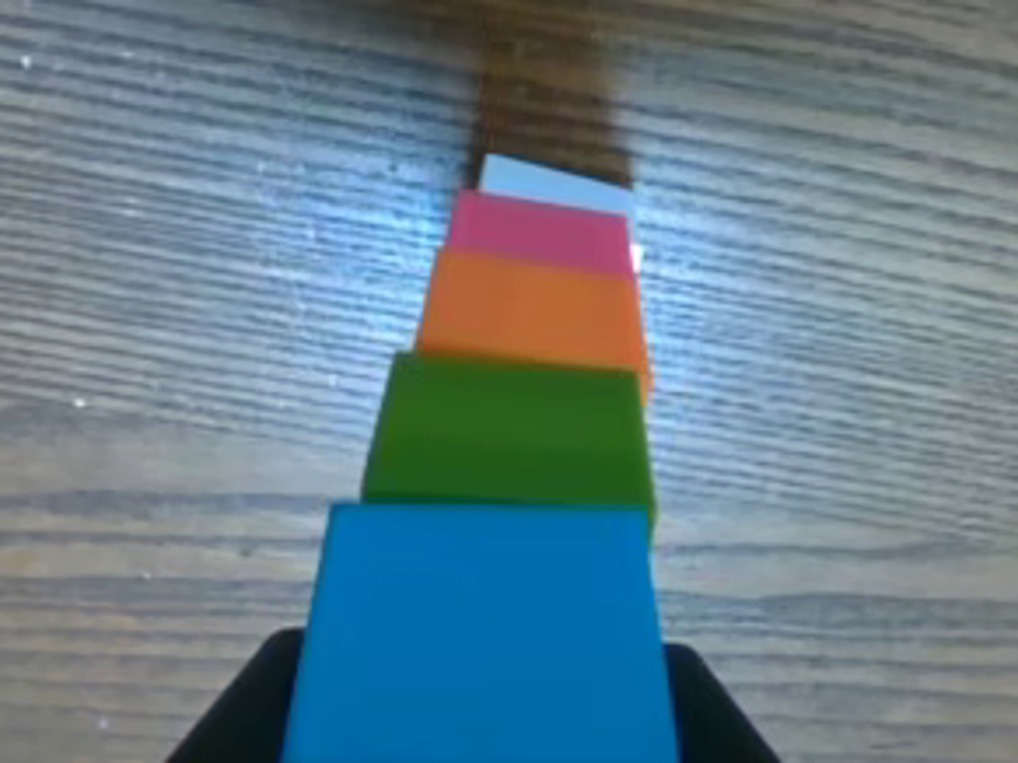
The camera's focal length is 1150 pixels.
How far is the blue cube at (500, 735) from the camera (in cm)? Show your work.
Actual size ≈ 2.5 cm
Edges: (288, 735), (673, 735)
Size in the image = 673 − 288 = 385 px
Distance from the camera = focal length × actual size ÷ size in the image = 1150 × 2.5 ÷ 385 = 7.5 cm
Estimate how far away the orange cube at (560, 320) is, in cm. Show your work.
Actual size ≈ 2.4 cm
Edges: (429, 296), (642, 336)
Size in the image = √((642 − 429)² + (336 − 296)²) = 217 px
Distance from the camera = focal length × actual size ÷ size in the image = 1150 × 2.4 ÷ 217 = 12.7 cm
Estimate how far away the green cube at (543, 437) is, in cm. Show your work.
Actual size ≈ 2.5 cm
Edges: (379, 427), (644, 444)
Size in the image = √((644 − 379)² + (444 − 427)²) = 266 px
Distance from the camera = focal length × actual size ÷ size in the image = 1150 × 2.5 ÷ 266 = 10.8 cm
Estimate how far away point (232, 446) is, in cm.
22.0
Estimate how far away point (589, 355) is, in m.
0.12
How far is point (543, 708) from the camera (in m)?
0.08
